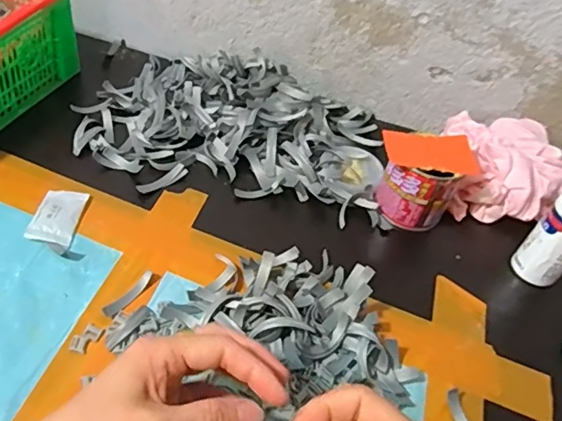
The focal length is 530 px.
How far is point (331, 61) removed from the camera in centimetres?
62.5

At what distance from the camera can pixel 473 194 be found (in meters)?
0.55

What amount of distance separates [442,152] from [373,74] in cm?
16.0

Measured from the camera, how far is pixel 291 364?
1.293 ft

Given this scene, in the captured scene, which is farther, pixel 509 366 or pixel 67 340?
pixel 509 366

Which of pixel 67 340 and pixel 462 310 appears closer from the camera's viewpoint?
pixel 67 340

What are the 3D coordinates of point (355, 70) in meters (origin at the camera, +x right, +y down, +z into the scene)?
(0.083, -0.164, 0.623)

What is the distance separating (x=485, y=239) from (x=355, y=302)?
0.19 meters

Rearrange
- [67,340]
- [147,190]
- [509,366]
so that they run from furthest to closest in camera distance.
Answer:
[147,190]
[509,366]
[67,340]

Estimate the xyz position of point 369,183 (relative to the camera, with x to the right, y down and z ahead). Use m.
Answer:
(0.085, -0.027, 0.546)

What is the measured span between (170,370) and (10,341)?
0.547 feet

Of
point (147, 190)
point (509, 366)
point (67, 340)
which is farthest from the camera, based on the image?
point (147, 190)

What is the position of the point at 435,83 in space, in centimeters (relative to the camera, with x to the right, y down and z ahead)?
(16.8, -14.1, 60.9)

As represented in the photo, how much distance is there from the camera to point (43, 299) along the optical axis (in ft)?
1.32

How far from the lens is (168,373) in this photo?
28.5 cm

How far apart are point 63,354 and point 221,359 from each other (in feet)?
0.48

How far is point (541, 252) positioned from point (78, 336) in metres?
0.39

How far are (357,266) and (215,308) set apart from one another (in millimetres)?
135

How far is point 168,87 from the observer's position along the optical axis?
606 mm

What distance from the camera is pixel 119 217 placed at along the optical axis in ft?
1.57

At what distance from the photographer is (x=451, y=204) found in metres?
0.54

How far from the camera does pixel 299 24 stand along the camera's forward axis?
0.60 meters
